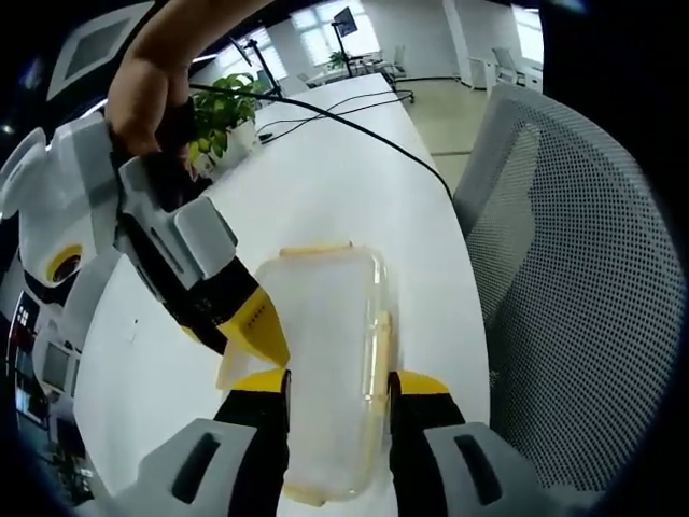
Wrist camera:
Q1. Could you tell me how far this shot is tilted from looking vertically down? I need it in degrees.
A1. roughly 41 deg

